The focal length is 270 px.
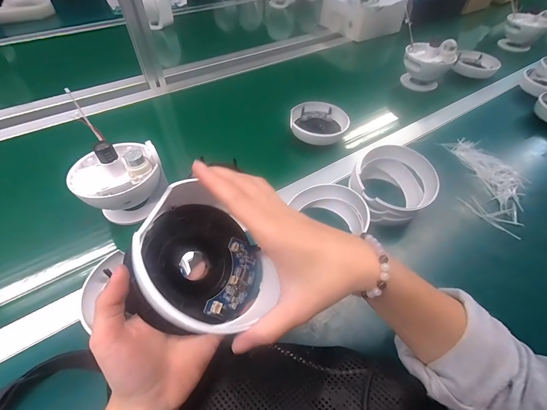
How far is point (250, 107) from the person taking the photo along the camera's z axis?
1110 mm

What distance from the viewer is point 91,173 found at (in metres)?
0.392

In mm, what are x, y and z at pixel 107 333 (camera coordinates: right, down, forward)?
(-111, 86, 181)

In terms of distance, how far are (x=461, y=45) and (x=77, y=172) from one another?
1431 millimetres

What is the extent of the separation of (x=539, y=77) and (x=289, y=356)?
91.2 cm

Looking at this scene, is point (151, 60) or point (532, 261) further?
point (151, 60)

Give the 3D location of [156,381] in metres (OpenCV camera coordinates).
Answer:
(-0.082, 0.123, 0.191)

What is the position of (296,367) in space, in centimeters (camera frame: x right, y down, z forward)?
(2.2, 15.8, 26.4)

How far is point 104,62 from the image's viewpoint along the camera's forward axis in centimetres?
106.4

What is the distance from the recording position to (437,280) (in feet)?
1.437

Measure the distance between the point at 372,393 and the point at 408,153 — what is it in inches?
13.51

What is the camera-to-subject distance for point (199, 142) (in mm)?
1193

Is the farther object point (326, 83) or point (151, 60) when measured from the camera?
point (326, 83)

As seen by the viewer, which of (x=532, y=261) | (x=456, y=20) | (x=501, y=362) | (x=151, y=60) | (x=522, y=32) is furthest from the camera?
(x=456, y=20)

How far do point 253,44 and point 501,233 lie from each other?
4.154 ft

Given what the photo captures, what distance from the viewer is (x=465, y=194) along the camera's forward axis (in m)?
0.468

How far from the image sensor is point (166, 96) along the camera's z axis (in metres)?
0.722

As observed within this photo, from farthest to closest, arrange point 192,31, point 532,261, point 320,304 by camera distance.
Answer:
point 192,31, point 532,261, point 320,304

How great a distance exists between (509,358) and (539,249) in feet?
0.917

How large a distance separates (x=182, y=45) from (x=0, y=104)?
0.719 m

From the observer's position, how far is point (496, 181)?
48.8 cm

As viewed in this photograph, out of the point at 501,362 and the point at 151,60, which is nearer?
the point at 501,362

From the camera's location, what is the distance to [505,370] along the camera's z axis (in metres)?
0.224
